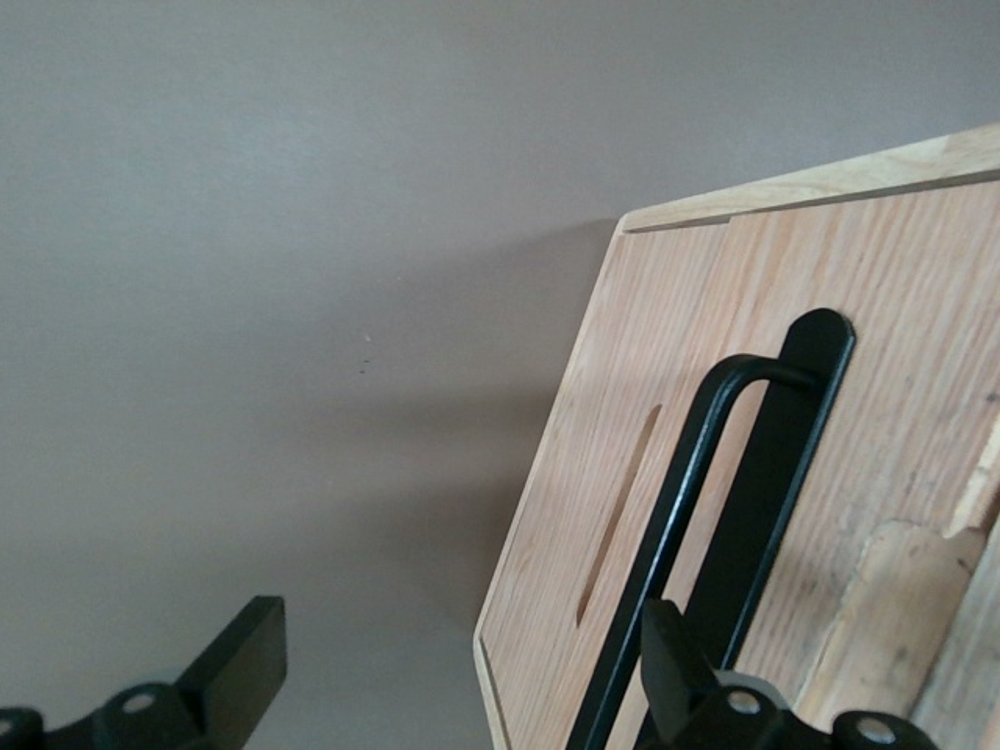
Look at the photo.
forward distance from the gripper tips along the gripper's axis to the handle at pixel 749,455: 3.8 centimeters
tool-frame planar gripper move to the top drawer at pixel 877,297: Right by 12.2 centimeters, then up by 7.4 centimeters
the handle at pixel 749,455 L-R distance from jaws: Right by 9.3 centimeters
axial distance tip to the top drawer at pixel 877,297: 2.5 centimeters
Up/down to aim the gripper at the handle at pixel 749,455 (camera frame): Up
